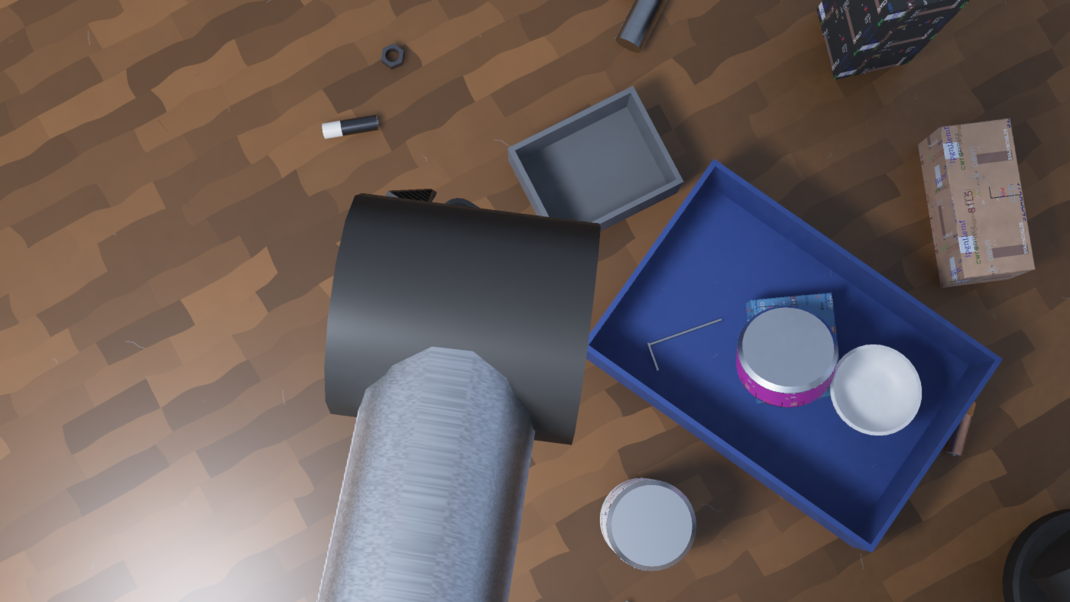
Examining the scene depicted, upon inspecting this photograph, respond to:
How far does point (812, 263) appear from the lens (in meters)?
1.296

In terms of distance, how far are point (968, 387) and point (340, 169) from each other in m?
0.593

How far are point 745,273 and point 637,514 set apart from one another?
0.860 ft

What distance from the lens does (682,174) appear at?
4.290 ft

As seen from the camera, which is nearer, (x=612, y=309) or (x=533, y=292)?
(x=533, y=292)

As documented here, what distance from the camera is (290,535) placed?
1270 millimetres

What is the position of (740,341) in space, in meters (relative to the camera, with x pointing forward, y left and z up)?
(1.217, -0.175, -0.035)

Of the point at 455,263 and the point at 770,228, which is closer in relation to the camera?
the point at 455,263

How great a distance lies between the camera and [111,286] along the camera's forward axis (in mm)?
1293

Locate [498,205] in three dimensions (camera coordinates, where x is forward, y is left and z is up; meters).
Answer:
(1.303, 0.033, 0.088)

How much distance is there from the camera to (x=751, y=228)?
4.263 ft

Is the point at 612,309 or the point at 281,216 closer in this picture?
the point at 612,309

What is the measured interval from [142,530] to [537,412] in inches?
28.61

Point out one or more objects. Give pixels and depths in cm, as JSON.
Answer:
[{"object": "battery", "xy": [961, 434], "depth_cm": 126.9}, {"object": "box", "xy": [976, 203], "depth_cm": 123.3}]

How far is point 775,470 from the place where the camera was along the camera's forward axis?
1276 millimetres

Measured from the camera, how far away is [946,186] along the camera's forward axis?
1.244m

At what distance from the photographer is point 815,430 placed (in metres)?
1.280

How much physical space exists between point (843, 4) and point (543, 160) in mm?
298
